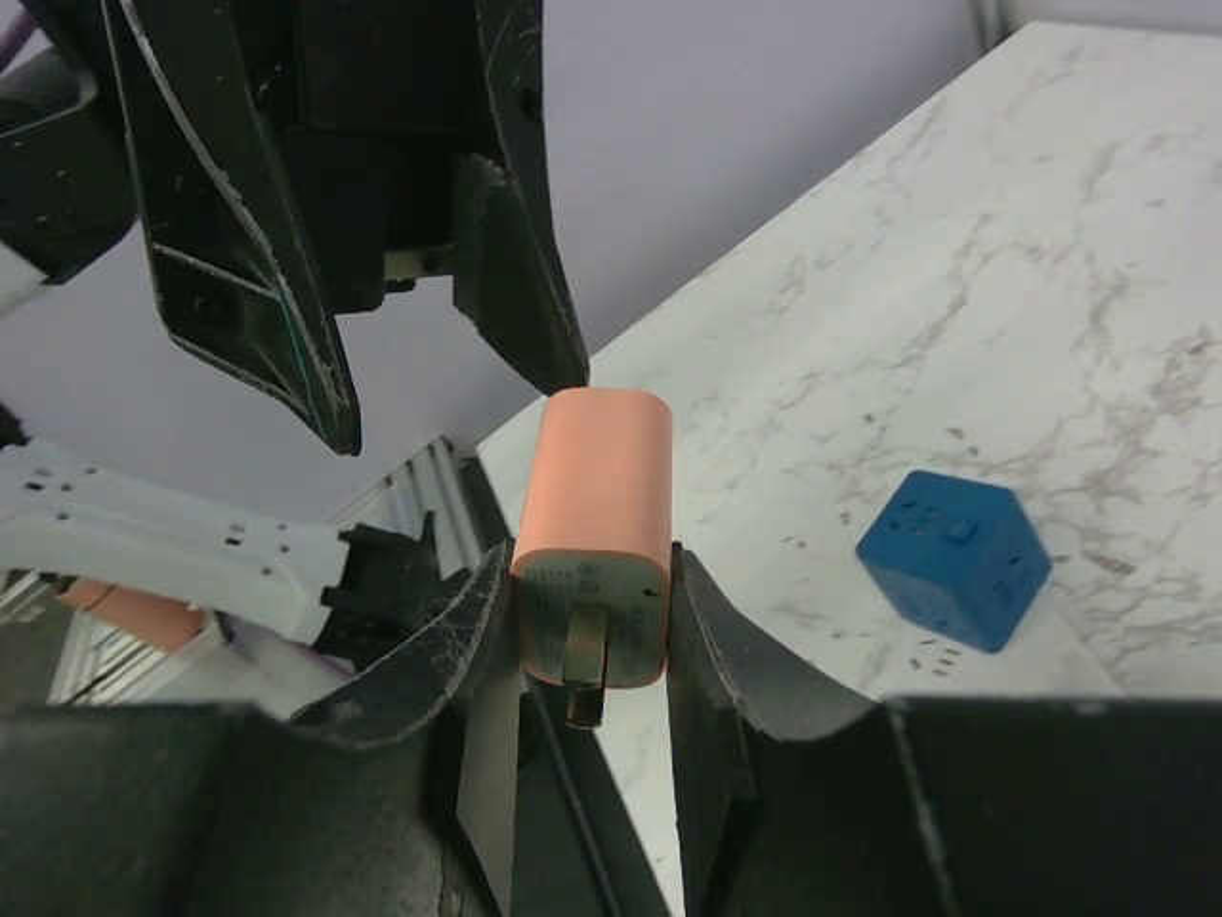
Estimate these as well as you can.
> A laser rangefinder at the camera fires one pulse that strikes both the plug at (592, 554) and the blue cube at (957, 554). Does the reflection off the plug at (592, 554) come back later?
no
> To approach the blue cube at (957, 554) from the side facing the plug at (592, 554), do I come in from the right or left, in the camera view?
left
> Which way would a fan aimed from the plug at (592, 554) at the blue cube at (957, 554) push the air, left or right as seen by the camera?
right
